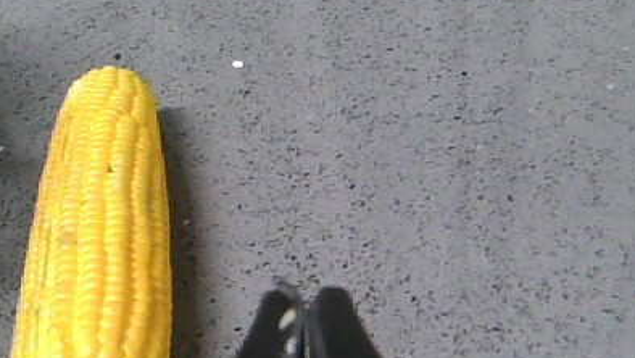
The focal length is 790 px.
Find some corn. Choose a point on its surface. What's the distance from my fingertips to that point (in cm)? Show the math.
Where the fingertips would meet: pixel (307, 345), depth: about 11.7 cm
Corn: pixel (91, 350), depth: about 24.0 cm
Ahead = object depth - fingertip depth = 24.0 - 11.7 = 12.3 cm
Right of the fingertips: about -6.5 cm
Down from the fingertips: about 3.5 cm
Straight-line distance = sqrt(ahead^2 + right^2 + down^2) = sqrt(12.3^2 + (-6.5)^2 + 3.5^2) = 14.3 cm
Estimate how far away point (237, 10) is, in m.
0.438
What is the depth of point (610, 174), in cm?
32.1
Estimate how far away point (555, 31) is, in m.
0.391
